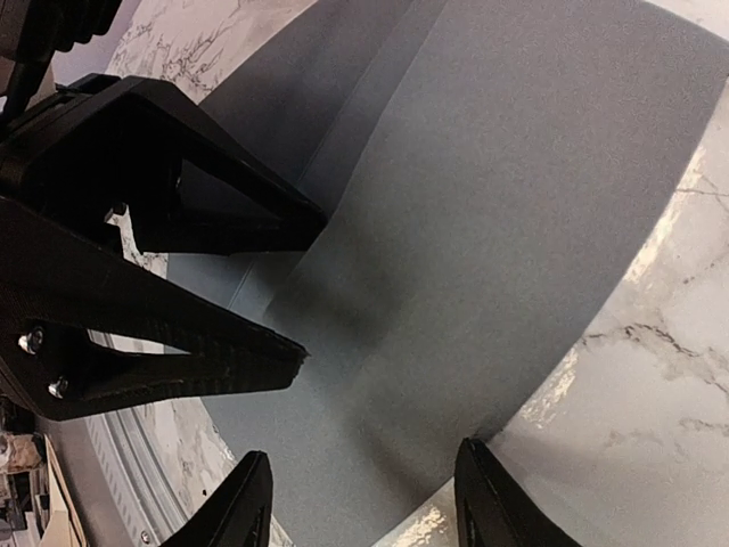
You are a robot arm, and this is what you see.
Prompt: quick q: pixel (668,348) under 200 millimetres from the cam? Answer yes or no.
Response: Yes

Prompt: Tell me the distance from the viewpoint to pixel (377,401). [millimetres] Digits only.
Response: 113

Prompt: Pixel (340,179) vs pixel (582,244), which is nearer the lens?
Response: pixel (582,244)

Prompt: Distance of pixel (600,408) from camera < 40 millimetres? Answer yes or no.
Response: No

